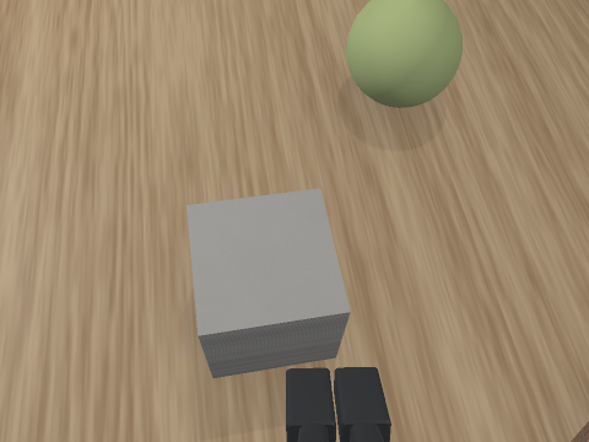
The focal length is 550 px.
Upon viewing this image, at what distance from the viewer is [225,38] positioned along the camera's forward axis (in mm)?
315

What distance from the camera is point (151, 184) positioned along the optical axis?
0.262 meters

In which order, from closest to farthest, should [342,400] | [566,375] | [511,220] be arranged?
[342,400] → [566,375] → [511,220]

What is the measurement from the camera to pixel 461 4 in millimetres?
338

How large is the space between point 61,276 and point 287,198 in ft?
0.353

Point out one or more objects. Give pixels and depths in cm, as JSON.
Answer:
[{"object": "cube", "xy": [266, 281], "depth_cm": 18.4}, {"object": "ball", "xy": [404, 50], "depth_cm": 24.8}]

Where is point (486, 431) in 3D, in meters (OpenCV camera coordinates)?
(0.073, 0.080, 0.209)

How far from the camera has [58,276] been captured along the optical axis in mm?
237

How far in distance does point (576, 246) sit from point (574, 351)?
0.051 metres

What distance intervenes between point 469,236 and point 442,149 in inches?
2.00

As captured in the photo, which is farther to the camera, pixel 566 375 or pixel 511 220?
pixel 511 220

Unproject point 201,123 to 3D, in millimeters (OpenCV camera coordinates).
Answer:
(-47, -50, 283)

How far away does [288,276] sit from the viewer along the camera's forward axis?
0.609ft

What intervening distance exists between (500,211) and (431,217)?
34 millimetres

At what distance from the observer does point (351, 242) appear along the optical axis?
9.83 inches

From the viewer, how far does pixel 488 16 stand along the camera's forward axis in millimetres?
333

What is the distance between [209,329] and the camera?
17.5 cm

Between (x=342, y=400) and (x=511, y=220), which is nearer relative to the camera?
(x=342, y=400)
